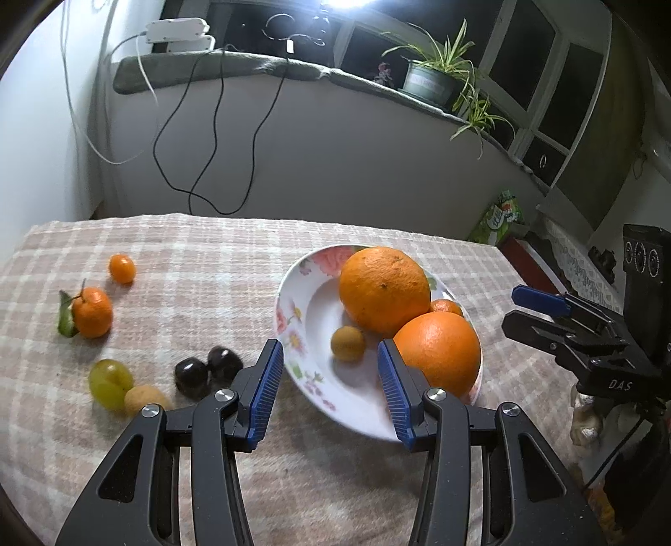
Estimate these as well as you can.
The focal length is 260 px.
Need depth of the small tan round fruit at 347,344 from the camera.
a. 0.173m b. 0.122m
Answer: a. 0.173m
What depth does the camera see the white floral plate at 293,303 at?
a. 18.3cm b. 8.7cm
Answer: a. 18.3cm
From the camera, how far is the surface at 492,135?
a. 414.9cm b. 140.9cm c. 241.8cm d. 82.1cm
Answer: b. 140.9cm
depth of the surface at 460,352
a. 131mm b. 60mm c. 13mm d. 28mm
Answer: a. 131mm
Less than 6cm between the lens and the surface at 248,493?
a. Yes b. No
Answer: b. No
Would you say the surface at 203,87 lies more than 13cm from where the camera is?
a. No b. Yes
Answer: b. Yes
